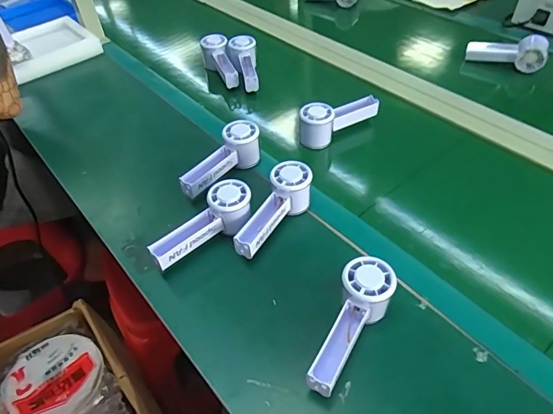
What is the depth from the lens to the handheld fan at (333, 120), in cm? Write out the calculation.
Edges: (299, 122), (377, 113)
Real size across the view ≈ 13.7 cm
Size in the image = √((377 - 299)² + (122 - 113)²) = 79 px
Focal length ≈ 420 px
Distance = focal length · real size / size in the image = 420 · 13.7 / 79 = 72.8 cm
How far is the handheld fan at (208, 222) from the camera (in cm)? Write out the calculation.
Edges: (161, 270), (248, 187)
Real size across the view ≈ 16.2 cm
Size in the image = √((248 - 161)² + (270 - 187)²) = 120 px
Distance = focal length · real size / size in the image = 420 · 16.2 / 120 = 56.7 cm
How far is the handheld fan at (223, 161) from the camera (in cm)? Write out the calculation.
Edges: (178, 178), (259, 135)
Real size across the view ≈ 14.1 cm
Size in the image = √((259 - 178)² + (178 - 135)²) = 92 px
Distance = focal length · real size / size in the image = 420 · 14.1 / 92 = 64.4 cm
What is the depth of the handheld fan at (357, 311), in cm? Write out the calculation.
Edges: (376, 257), (327, 397)
Real size across the view ≈ 16.0 cm
Size in the image = √((376 - 327)² + (397 - 257)²) = 148 px
Distance = focal length · real size / size in the image = 420 · 16.0 / 148 = 45.4 cm
